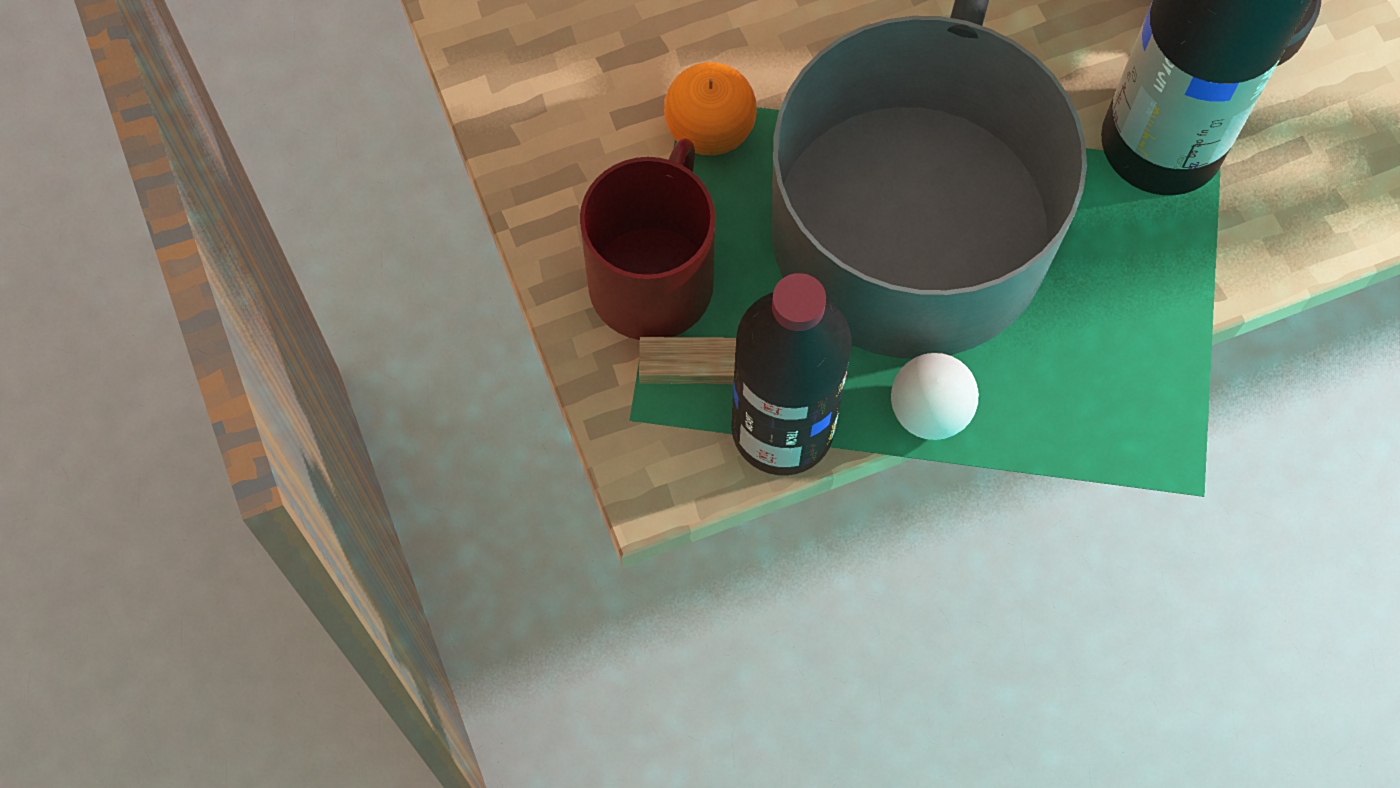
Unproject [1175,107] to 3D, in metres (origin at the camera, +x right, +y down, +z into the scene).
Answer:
(0.306, -0.184, 1.239)

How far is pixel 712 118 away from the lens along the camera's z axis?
1304 mm

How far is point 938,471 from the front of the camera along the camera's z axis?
6.914 ft

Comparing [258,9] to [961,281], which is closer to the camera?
[961,281]

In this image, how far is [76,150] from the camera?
2243 mm

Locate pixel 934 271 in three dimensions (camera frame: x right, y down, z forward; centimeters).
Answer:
(16.1, -8.4, 131.9)

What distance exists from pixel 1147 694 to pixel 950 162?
2.874ft

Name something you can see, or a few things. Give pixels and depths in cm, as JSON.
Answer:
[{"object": "block", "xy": [686, 360], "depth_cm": 128.2}, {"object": "mug", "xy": [649, 238], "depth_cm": 132.7}]

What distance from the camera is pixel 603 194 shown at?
4.113 feet

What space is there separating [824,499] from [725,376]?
834mm

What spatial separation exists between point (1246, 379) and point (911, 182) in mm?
936

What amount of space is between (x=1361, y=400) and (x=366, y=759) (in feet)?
3.78

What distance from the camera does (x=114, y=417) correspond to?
6.977 ft

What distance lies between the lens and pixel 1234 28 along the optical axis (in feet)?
3.75

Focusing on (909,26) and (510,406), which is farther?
(510,406)

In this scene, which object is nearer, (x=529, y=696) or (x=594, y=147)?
(x=594, y=147)

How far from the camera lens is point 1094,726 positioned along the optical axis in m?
2.01

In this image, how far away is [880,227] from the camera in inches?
52.39
